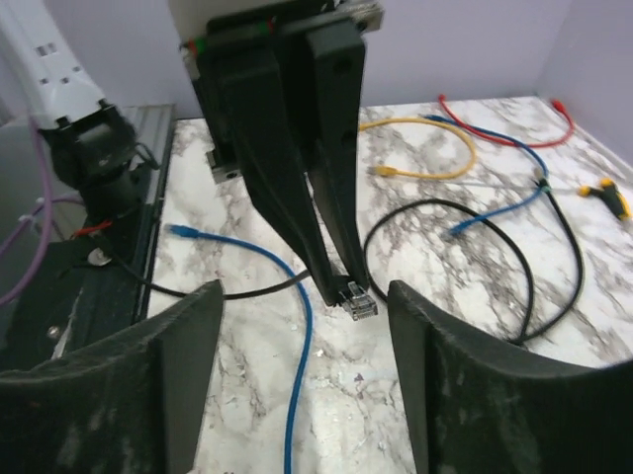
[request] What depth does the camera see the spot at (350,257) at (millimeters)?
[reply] 190 millimeters
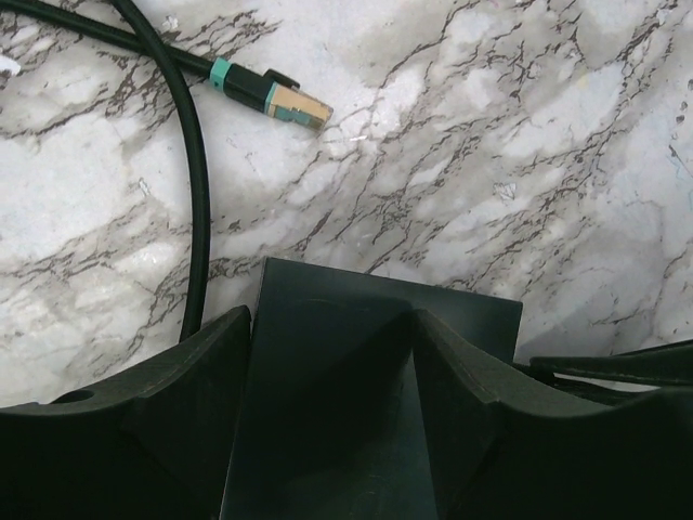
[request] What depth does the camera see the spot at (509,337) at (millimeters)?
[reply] 162 millimeters
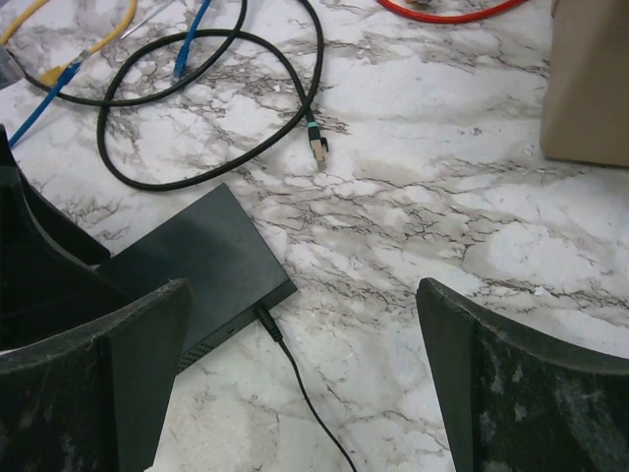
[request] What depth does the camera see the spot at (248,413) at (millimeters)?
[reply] 252 millimeters
